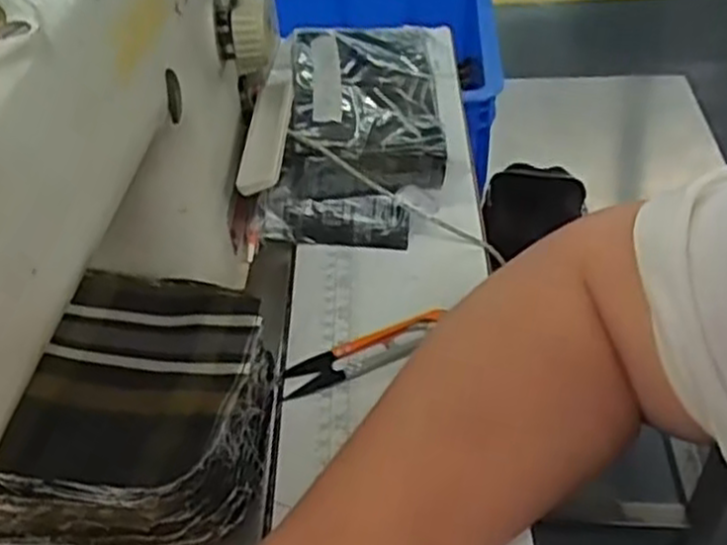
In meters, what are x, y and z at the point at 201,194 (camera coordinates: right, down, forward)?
(-0.085, -0.041, 0.414)

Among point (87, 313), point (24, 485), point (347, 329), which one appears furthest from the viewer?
point (347, 329)

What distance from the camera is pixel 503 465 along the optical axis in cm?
31.8

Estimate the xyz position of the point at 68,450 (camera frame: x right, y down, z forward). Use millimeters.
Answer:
(-127, 77, 339)

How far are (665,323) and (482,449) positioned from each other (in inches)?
3.39

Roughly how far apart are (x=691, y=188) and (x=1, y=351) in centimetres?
27.2

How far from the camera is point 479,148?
2.430 feet

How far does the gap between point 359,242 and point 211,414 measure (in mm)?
173

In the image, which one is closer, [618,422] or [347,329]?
[618,422]

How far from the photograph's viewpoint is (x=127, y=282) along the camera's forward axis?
0.404 m

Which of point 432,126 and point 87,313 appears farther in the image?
point 432,126

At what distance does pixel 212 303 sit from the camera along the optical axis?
389mm

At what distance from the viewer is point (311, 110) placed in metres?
0.470

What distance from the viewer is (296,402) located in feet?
1.332

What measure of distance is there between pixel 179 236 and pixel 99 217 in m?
0.121

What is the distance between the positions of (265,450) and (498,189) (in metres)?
0.515

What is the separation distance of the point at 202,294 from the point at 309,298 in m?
0.077

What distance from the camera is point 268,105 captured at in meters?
0.476

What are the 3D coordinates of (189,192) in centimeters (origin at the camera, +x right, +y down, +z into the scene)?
(-8.8, -4.1, 39.9)

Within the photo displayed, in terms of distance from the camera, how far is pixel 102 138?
0.954 ft

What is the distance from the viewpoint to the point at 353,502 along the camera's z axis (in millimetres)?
300

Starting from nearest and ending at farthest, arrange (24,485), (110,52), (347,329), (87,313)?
(110,52)
(24,485)
(87,313)
(347,329)

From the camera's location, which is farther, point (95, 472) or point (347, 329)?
point (347, 329)
